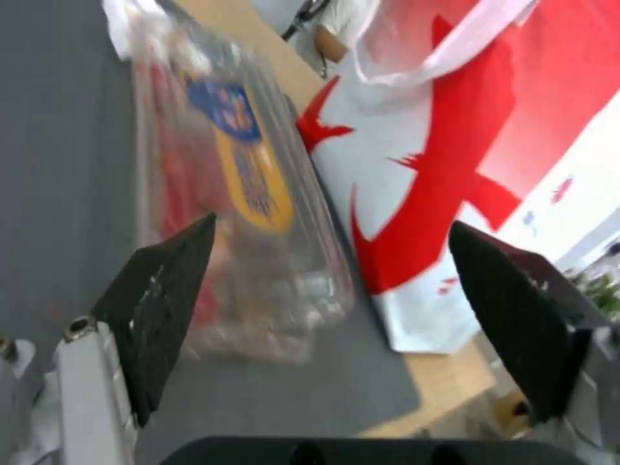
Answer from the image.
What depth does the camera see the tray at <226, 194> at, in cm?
Estimated at 25.4 cm.
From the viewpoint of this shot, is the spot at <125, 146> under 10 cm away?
No
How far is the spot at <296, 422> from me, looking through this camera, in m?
Estimated at 0.191 m.
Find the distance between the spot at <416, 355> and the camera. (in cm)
The camera is 36.3 cm from the spot at <416, 355>.
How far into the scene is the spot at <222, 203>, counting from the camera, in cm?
That's 24.5 cm.
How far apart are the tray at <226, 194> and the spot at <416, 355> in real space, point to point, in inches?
About 10.0 in.
